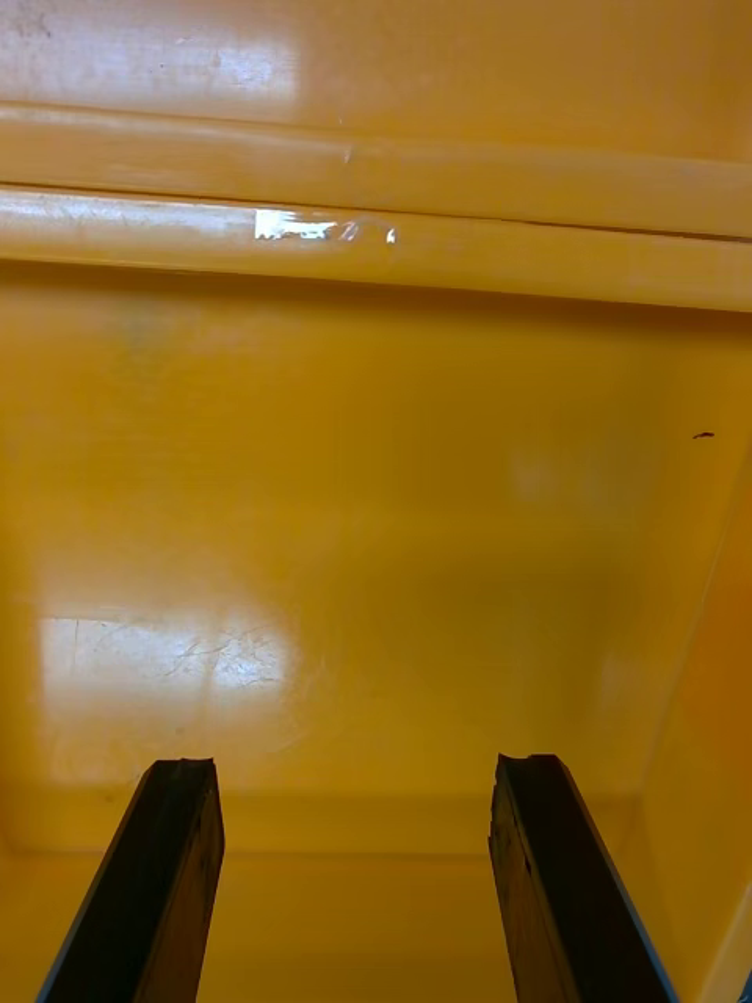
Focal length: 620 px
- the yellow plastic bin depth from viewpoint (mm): 212
